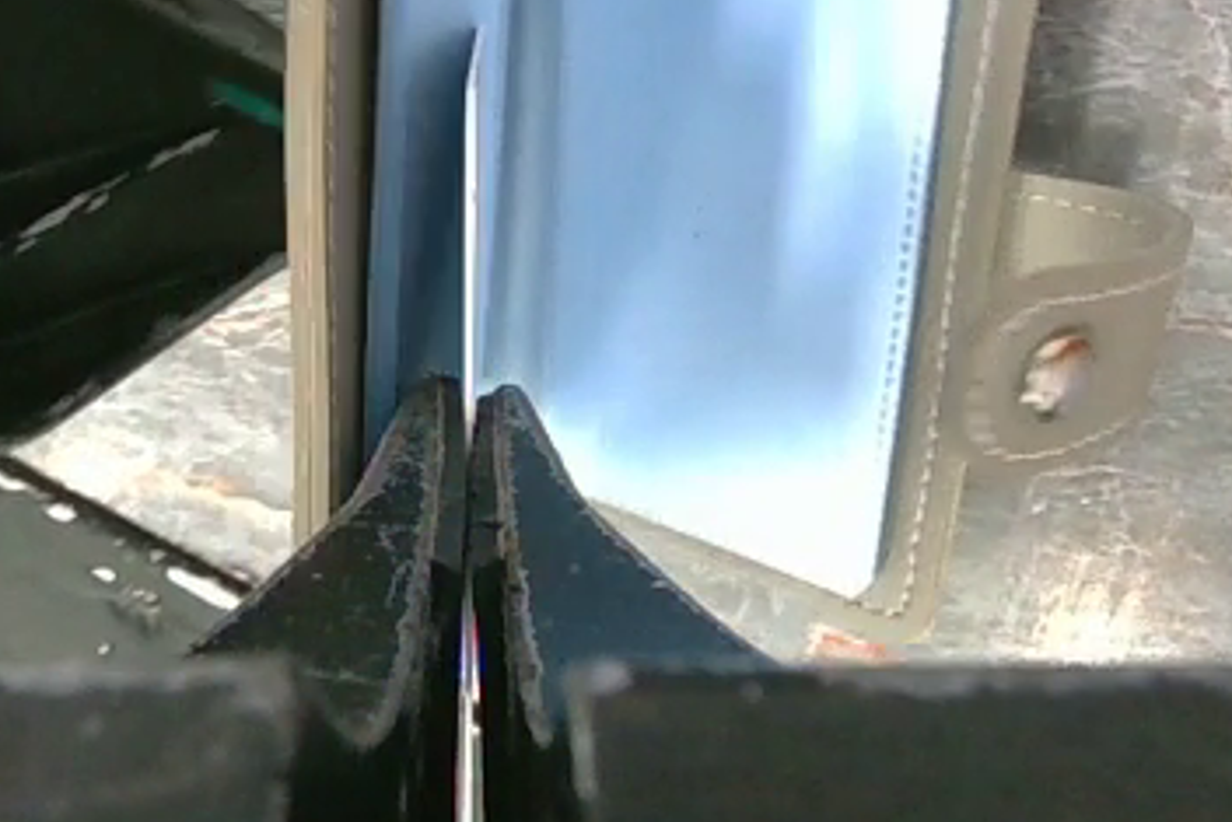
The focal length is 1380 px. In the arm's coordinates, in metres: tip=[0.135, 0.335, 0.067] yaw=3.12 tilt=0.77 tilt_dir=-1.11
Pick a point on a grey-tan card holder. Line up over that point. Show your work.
Grey-tan card holder: at (1079, 243)
Spot straight below the gripper: (553, 355)
Gap right in the image ≈ 0.060 m
Gap up in the image ≈ 0.017 m
Image right, in the arm's axes = (cos(yaw), sin(yaw)) = (cos(3.12), sin(3.12)) = (-1.000, 0.022)
Image up, in the arm's axes = (-sin(yaw), cos(yaw)) = (-0.022, -1.000)
Move = gap right × image right + gap up × image up = 0.060 × (-1.000, 0.022) + 0.017 × (-0.022, -1.000) = (-0.060, -0.016) m
New position = tip + move = (0.135, 0.335) + (-0.060, -0.016) = (0.075, 0.319) m
Length of the move = √((-0.060)² + (-0.016)²) = 0.062 m
Already lined up (within 0.02 m)? 0.062 ≥ 0.02, so no
